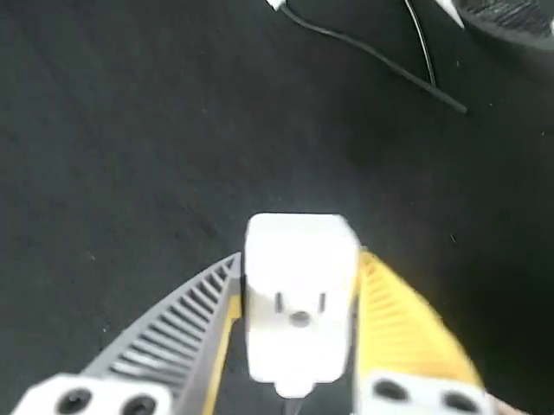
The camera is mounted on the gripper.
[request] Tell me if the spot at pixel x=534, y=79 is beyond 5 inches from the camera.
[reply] Yes
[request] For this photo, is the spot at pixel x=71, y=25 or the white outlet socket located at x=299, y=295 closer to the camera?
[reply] That would be the white outlet socket located at x=299, y=295.
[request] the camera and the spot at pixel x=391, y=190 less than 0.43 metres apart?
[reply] Yes
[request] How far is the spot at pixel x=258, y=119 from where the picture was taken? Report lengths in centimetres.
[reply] Roughly 25.2 centimetres from the viewpoint.
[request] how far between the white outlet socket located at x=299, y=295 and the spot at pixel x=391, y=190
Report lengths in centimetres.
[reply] 14.7 centimetres or so.
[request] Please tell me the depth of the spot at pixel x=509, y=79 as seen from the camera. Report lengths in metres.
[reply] Maybe 0.224 metres.
